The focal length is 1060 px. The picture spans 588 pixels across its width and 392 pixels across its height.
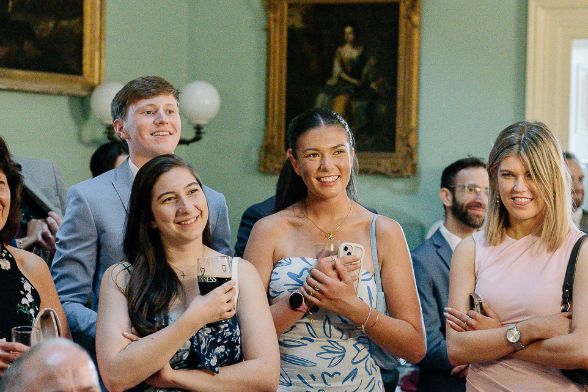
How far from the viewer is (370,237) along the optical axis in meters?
3.69

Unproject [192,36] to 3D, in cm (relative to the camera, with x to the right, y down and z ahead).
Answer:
(-90, -141, 933)

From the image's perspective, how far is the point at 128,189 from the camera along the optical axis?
4012 millimetres

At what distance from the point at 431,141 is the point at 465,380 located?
4375 mm

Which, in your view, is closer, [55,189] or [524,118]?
[55,189]

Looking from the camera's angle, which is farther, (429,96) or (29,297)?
(429,96)

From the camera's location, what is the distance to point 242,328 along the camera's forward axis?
324cm

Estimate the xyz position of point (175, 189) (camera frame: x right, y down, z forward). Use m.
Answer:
(-0.37, -0.02, 3.28)

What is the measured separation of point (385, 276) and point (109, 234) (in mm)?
1042

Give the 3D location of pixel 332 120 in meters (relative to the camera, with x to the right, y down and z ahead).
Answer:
(0.13, -0.26, 3.69)

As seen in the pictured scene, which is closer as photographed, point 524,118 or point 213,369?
point 213,369

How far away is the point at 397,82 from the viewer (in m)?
8.60

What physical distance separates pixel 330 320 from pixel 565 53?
203 inches

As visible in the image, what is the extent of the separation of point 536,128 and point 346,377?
3.49ft

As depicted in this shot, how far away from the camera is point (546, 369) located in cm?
349

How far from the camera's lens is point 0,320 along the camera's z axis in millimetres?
3128

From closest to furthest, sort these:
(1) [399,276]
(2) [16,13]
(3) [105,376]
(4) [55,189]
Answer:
(3) [105,376] → (1) [399,276] → (4) [55,189] → (2) [16,13]

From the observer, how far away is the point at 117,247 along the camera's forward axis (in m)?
3.91

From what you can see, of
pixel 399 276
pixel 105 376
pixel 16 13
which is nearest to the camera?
pixel 105 376

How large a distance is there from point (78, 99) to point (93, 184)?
4.54 metres

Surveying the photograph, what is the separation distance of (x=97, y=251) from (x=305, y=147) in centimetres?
91

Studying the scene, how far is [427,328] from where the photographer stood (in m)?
4.56

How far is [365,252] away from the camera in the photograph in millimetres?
3666
